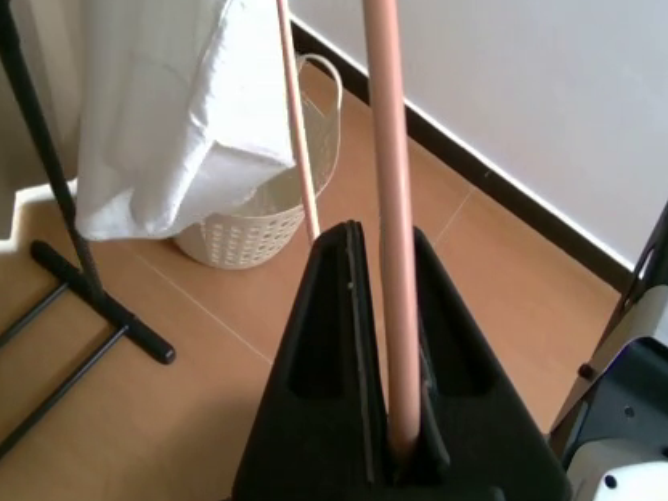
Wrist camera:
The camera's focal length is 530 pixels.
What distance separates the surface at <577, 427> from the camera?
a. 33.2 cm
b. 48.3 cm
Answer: a
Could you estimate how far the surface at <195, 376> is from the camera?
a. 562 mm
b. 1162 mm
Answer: b
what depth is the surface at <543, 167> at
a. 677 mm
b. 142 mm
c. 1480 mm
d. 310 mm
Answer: c
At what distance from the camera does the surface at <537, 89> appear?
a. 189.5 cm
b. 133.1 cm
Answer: b
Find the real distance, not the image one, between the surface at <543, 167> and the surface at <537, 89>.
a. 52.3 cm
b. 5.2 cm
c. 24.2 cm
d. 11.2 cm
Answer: c
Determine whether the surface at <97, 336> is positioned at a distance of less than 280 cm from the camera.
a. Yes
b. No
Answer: a
